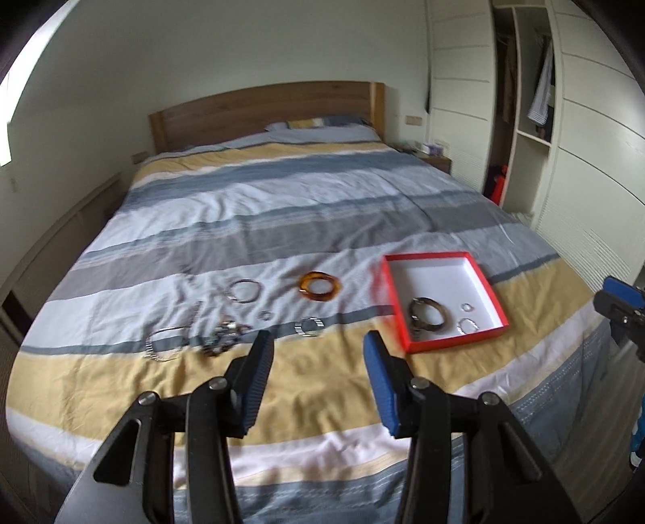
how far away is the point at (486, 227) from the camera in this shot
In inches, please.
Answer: 24.4 in
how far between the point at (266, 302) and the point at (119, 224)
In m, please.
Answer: 0.857 m
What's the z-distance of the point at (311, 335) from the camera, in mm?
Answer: 386 mm
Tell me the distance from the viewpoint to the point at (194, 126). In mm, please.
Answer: 1452 mm
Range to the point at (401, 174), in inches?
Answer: 38.9 in
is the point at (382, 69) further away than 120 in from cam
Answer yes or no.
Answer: No
